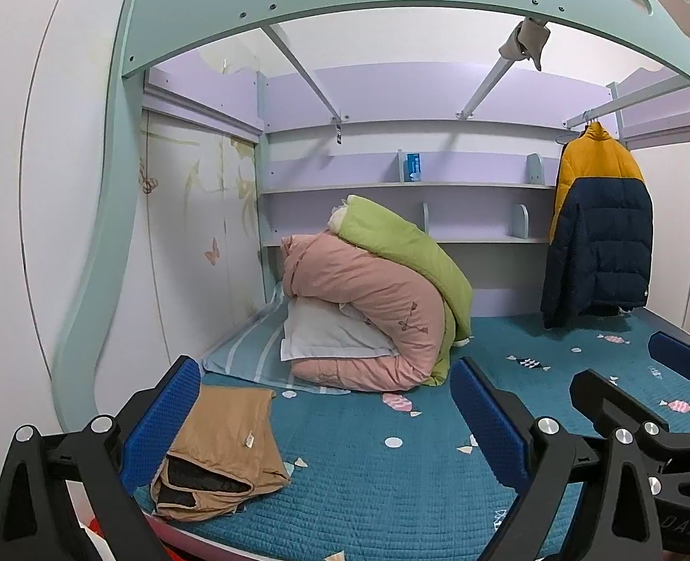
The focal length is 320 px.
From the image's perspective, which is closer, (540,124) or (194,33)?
(194,33)

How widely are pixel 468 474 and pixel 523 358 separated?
23.64 inches

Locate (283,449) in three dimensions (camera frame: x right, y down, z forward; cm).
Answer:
(-14.0, 40.1, 65.7)

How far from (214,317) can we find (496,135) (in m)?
1.442

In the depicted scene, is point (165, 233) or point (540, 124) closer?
point (165, 233)

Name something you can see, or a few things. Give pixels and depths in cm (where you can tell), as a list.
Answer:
- puffer jacket [597, 227]
- pillow [325, 335]: 91.6 cm
- folded tan garment [228, 453]: 46.4 cm
- bed [376, 494]: 52.2 cm

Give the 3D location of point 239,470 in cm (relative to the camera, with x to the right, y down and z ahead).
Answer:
(-17.4, 32.7, 44.4)

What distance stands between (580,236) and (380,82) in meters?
1.073

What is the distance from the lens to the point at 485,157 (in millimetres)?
1251

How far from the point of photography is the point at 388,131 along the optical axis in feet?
4.304

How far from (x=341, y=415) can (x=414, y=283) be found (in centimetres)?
42.5

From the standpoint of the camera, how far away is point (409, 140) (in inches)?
51.50

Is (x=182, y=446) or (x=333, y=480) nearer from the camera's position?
(x=182, y=446)

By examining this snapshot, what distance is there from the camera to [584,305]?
3.275 feet

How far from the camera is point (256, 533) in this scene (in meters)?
0.412

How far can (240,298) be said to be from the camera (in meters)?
1.247

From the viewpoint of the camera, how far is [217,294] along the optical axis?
1.070 m

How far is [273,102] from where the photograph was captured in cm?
129.6
